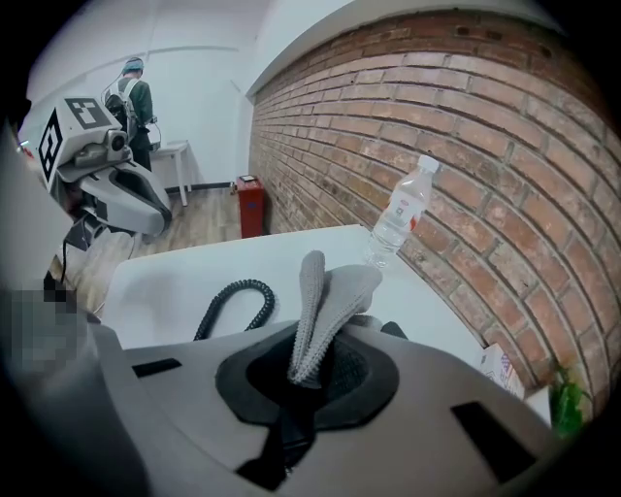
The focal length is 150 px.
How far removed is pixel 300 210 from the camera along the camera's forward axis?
786 mm

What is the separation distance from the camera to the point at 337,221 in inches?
21.58

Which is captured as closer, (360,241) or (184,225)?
(360,241)

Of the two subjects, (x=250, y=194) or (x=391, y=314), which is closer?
(x=391, y=314)

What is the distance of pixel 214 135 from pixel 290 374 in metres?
2.68

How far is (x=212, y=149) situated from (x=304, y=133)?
6.616ft

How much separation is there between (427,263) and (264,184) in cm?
144.0

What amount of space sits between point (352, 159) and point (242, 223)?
3.515 ft

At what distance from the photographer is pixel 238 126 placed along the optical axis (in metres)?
1.62

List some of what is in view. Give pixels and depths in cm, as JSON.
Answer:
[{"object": "grey cloth", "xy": [326, 300], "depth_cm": 9.9}]

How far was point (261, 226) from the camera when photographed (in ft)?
4.21

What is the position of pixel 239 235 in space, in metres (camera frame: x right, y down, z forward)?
(-0.762, -0.134, 1.424)

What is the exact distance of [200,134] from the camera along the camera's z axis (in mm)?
1477

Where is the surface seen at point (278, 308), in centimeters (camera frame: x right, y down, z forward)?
(-4.6, 8.3, 19.1)

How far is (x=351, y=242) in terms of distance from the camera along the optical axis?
14.11 inches

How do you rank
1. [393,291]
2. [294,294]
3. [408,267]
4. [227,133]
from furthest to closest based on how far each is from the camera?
[227,133] → [408,267] → [393,291] → [294,294]

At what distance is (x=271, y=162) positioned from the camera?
107.9 cm

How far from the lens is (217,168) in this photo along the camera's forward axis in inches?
75.19
